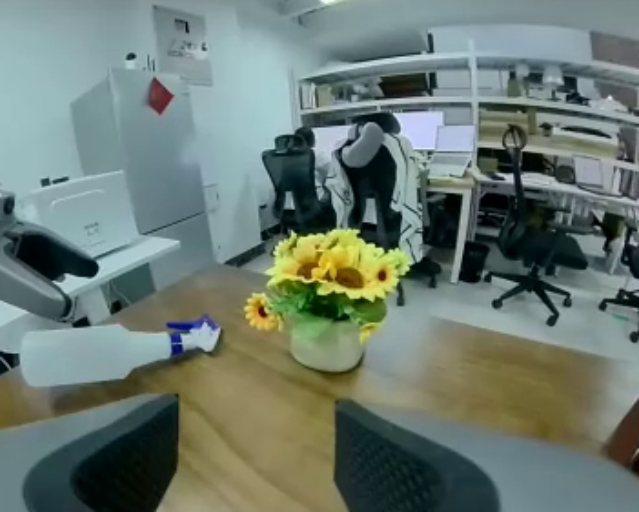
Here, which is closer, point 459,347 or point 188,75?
point 459,347

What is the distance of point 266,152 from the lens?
7.145ft

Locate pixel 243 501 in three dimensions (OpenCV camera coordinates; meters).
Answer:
(-0.059, 0.226, 0.192)

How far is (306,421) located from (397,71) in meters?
3.40

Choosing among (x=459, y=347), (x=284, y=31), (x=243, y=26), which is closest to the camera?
(x=459, y=347)

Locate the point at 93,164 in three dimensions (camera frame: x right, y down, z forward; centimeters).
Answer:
(-121.4, -52.4, 115.0)

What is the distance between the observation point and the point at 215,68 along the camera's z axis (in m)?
1.76

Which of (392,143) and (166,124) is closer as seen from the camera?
(166,124)

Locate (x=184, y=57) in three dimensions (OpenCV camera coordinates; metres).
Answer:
(-0.855, -1.383, 1.491)

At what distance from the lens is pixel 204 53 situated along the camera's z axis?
5.363 ft

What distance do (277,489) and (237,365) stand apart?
0.608 ft

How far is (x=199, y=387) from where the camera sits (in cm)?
31.7

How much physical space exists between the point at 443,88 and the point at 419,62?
2382 millimetres

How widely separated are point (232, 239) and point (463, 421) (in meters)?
2.17

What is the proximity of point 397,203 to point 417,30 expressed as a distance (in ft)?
8.99

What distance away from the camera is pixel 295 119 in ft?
9.66

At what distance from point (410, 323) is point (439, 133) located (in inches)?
86.98

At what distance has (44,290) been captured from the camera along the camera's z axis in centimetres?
14.3

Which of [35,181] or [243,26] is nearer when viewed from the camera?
[35,181]

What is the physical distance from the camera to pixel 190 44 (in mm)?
1501

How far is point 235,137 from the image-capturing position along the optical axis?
6.908 feet

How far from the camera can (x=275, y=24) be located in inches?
95.53

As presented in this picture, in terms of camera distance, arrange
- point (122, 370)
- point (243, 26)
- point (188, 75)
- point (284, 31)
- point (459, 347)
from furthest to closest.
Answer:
point (284, 31)
point (243, 26)
point (188, 75)
point (459, 347)
point (122, 370)
